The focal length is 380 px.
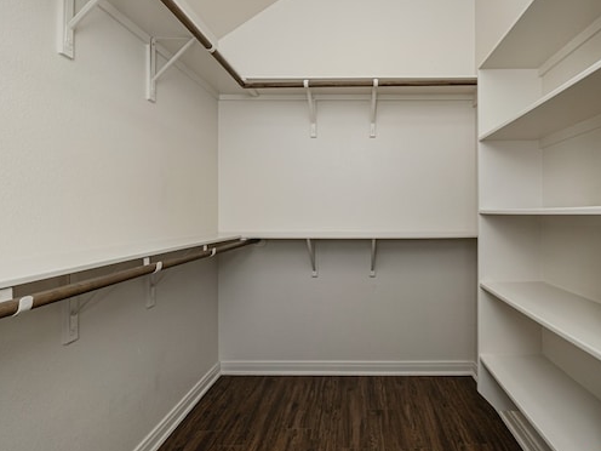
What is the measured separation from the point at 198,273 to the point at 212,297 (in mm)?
309

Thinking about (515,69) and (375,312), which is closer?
(515,69)

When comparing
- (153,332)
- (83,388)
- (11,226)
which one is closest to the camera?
(11,226)

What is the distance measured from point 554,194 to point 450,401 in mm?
1276

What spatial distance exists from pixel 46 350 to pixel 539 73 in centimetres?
253

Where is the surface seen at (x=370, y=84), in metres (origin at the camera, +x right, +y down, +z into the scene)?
(0.41, -0.82, 2.22)

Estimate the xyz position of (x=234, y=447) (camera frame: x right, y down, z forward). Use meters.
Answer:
(-0.31, 1.05, 1.77)

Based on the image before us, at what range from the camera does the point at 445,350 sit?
2523mm

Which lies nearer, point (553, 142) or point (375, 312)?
point (553, 142)

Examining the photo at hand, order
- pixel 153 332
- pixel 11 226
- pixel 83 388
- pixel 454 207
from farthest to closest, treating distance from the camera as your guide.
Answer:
pixel 454 207, pixel 153 332, pixel 83 388, pixel 11 226

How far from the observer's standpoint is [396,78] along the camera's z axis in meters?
2.22

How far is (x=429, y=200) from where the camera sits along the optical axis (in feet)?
8.24

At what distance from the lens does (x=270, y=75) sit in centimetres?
249

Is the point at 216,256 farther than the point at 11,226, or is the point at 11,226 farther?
the point at 216,256

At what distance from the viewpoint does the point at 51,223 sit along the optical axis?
117 centimetres

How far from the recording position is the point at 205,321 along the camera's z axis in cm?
239

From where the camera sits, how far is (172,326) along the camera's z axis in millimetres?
1976

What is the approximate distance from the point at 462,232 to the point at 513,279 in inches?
17.5

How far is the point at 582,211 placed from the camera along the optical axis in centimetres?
110

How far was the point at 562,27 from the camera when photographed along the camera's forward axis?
62.4 inches

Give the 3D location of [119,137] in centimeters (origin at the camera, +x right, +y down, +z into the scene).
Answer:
(-72, -35, 151)

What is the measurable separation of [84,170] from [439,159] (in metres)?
2.05

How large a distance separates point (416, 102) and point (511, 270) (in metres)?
1.21
